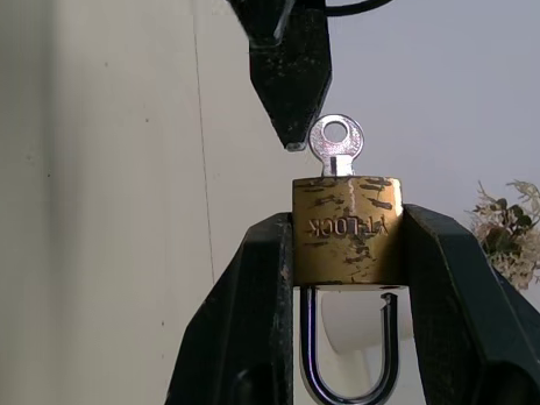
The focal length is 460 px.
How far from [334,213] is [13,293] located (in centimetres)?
16.1

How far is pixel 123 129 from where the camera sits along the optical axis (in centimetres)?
30.0

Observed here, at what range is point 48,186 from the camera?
23.2 centimetres

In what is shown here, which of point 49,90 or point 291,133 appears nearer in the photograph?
point 291,133

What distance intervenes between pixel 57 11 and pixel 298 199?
0.247 m

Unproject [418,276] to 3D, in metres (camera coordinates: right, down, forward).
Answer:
(0.028, 0.014, 0.087)

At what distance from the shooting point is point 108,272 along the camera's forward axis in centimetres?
25.3

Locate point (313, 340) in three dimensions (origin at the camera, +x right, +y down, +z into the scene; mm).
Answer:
(10, 32, 107)

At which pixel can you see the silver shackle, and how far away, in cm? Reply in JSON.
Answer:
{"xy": [342, 402], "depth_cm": 10.2}

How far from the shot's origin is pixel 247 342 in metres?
0.064

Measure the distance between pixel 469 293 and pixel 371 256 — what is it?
0.028m

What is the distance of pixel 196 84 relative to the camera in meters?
0.414

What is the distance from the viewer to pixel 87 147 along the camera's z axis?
0.875ft

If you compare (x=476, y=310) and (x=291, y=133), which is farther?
(x=291, y=133)

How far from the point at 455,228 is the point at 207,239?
0.290 meters

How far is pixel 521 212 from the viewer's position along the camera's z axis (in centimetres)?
59.9

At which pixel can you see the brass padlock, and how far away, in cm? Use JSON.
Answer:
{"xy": [346, 229], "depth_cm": 9.5}

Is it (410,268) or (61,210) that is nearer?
(410,268)

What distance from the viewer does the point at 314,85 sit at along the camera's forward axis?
0.122m
